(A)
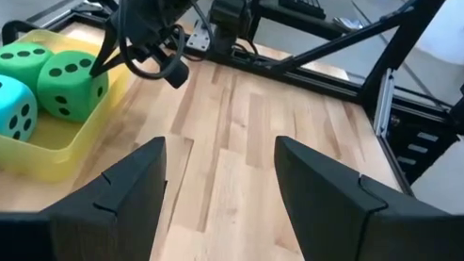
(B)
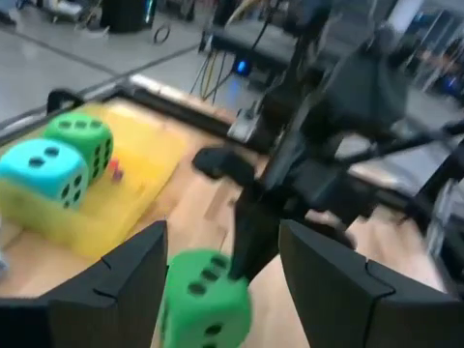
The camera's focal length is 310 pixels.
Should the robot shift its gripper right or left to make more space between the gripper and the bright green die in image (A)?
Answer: Right.
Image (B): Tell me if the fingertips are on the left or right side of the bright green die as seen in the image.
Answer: Right.
